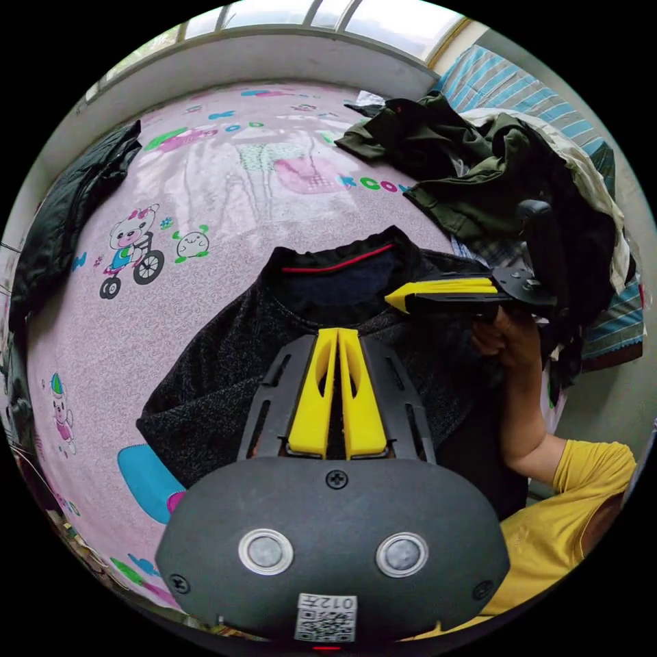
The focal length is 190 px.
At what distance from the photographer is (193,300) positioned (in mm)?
171

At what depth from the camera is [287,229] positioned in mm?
211

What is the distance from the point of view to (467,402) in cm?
18.9

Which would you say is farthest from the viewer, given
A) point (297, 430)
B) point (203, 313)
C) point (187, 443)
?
point (203, 313)

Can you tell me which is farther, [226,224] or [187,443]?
[226,224]

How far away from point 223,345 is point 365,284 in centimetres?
16.2

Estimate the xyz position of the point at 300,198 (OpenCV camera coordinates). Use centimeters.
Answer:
(-4.3, -18.8, 22.8)

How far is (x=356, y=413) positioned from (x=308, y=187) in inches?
11.83

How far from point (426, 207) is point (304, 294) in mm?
285

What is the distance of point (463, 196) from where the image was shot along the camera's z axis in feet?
0.808

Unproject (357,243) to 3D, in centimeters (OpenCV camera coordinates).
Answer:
(3.3, -11.4, 22.6)

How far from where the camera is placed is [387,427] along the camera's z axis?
0.218 ft

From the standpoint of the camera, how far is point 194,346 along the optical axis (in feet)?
0.498

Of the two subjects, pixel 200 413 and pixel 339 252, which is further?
pixel 339 252

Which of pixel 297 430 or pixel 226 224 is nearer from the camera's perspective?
pixel 297 430

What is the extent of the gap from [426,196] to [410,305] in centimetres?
28.8

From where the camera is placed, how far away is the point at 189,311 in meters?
0.168

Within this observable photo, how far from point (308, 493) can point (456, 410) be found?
0.209 m

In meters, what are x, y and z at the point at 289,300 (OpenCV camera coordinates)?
(-0.040, -0.032, 0.178)

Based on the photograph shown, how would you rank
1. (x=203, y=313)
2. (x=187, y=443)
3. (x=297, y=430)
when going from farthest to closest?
(x=203, y=313), (x=187, y=443), (x=297, y=430)

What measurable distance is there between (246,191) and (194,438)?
29.9 cm

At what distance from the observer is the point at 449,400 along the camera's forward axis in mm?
185

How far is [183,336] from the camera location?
162mm
